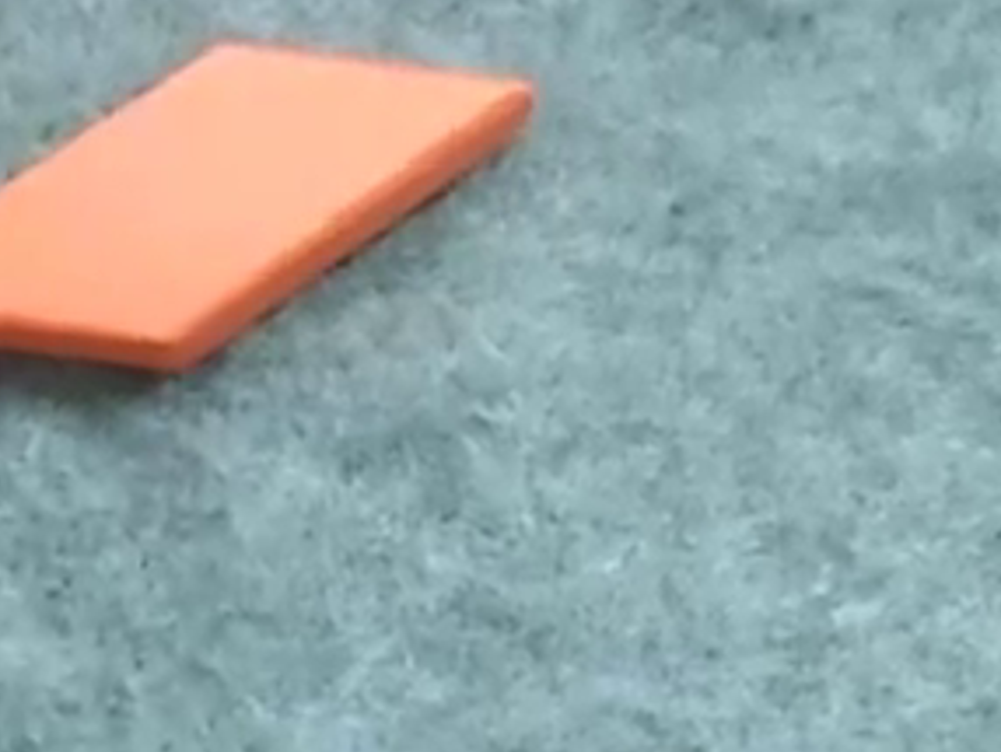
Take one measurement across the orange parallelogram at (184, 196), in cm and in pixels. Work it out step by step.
Physical span ≈ 2.7 cm
Endpoints: (124, 105), (264, 315)
Span in the image = √((264 - 124)² + (315 - 105)²) = 252 px
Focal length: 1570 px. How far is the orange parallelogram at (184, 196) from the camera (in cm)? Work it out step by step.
Distance = focal length · physical span / span in the image = 1570 · 2.7 / 252 = 16.8 cm
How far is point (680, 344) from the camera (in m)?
0.173
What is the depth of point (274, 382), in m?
0.170
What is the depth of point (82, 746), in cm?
16.0
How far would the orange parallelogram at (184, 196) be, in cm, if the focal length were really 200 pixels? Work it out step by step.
Distance = focal length · physical span / span in the image = 200 · 2.7 / 252 = 2.1 cm
